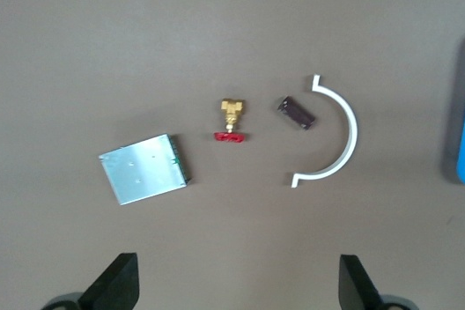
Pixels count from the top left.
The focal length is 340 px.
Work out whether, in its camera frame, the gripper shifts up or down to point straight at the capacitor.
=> Up from the camera's view.
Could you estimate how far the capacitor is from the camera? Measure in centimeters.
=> 57.5 centimeters from the camera.
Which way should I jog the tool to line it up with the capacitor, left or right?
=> Right, no doubt.
